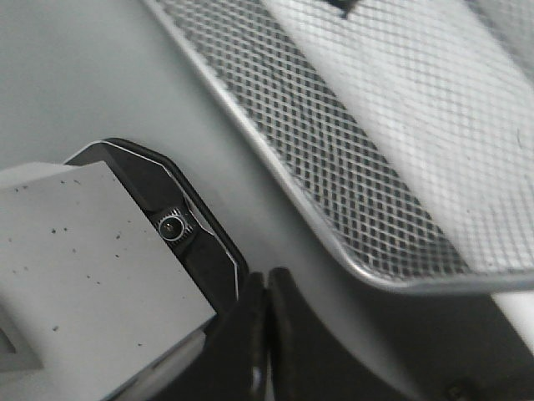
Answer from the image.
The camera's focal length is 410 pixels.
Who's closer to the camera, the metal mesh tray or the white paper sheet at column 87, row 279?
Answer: the metal mesh tray
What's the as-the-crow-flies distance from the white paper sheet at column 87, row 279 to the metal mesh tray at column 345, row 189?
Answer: 0.496 m
